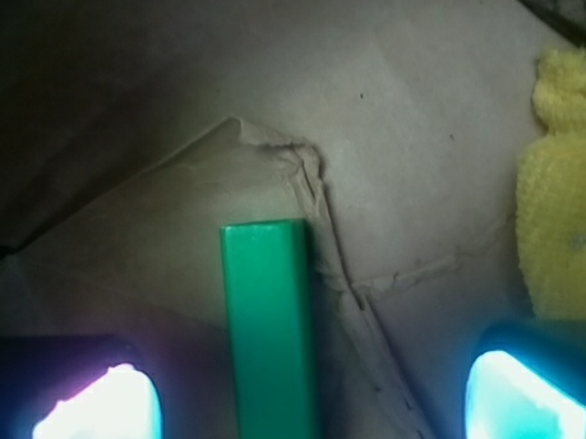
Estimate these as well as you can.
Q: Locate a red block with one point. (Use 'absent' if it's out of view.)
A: absent
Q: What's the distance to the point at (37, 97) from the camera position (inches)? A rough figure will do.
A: 4 inches.
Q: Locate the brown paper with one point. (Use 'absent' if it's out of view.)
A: (386, 95)
